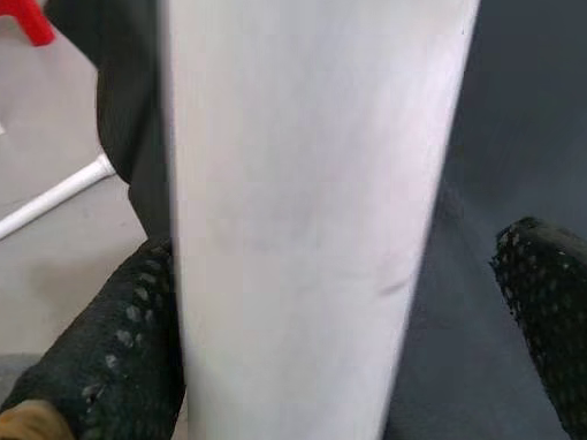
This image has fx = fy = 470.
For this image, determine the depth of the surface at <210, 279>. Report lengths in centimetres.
Around 6.3 cm.

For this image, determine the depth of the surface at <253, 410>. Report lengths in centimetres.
Around 6.6 cm.

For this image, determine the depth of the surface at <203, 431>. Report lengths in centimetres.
Around 7.3 cm.

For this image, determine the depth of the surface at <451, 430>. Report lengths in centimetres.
Around 17.0 cm.

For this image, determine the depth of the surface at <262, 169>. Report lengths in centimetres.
Around 5.6 cm.

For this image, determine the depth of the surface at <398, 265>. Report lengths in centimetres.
Around 6.5 cm.

